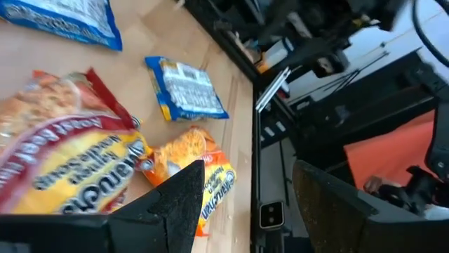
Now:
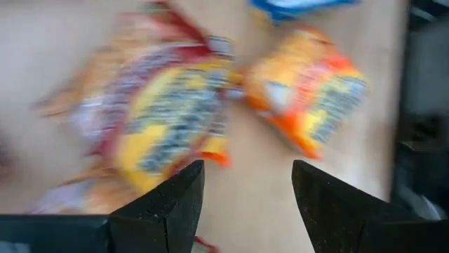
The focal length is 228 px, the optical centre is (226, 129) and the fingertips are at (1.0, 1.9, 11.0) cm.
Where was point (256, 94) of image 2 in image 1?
[159, 171]
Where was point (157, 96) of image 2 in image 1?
[73, 154]
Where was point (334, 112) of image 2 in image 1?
[214, 194]
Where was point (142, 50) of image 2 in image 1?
[63, 109]
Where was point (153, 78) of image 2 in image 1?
[71, 137]
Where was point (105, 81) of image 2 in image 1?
[14, 127]
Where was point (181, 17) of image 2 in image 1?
[105, 93]
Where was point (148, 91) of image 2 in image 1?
[64, 148]
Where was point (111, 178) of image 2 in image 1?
out of view
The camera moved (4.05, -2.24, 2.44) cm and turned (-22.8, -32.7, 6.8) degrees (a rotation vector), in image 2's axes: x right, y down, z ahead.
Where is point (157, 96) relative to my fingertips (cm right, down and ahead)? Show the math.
Match in image 1: (73, 154)
Lens distortion: small
Corrected for the turn = (73, 154) rotated by (22.8, 32.7, -6.8) degrees = (219, 71)
Parallax in x = 219 - 157 = 62 px
Pixels from centre = 219 - 226 = -7 px
Depth = (focal length × move right - pixels from centre × move ahead) / parallax = (228 × 4.05 - (-7) × 2.44) / 62 = (923.4 - (-17.08)) / 62 = 940.48 / 62 = 15.2 cm
Right of the camera = (x - centre x) × depth / focal length = (157 - 226) × 15.2 / 228 = -4.6 cm
Down from the camera = (y - centre y) × depth / focal length = (96 - 129) × 15.2 / 228 = -2.2 cm
From the fingertips = (right, down, depth) - fingertips = (-4.6, -2.2, 15.2) - (1.0, 1.9, 11.0) = (-5.6, -4.1, 4.2) cm
Is that point where the fingertips would close? no
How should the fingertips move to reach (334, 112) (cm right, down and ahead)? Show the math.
Match in image 1: (214, 194)
Lens distortion: small
Corrected for the turn = (214, 194) rotated by (22.8, 32.7, -6.8) degrees = (359, 94)
Parallax in x = 359 - 334 = 25 px
Pixels from centre = 359 - 226 = 133 px
Depth = (focal length × move right - pixels from centre × move ahead) / parallax = (228 × 4.05 - 133 × 2.44) / 25 = (923.4 - 324.52) / 25 = 598.88 / 25 = 24.0 cm
Right of the camera = (x - centre x) × depth / focal length = (334 - 226) × 24.0 / 228 = 11.4 cm
Down from the camera = (y - centre y) × depth / focal length = (112 - 129) × 24.0 / 228 = -1.8 cm
From the fingertips = (right, down, depth) - fingertips = (11.4, -1.8, 24.0) - (1.0, 1.9, 11.0) = (10.4, -3.7, 13.0) cm
Is that point where the fingertips would close? no
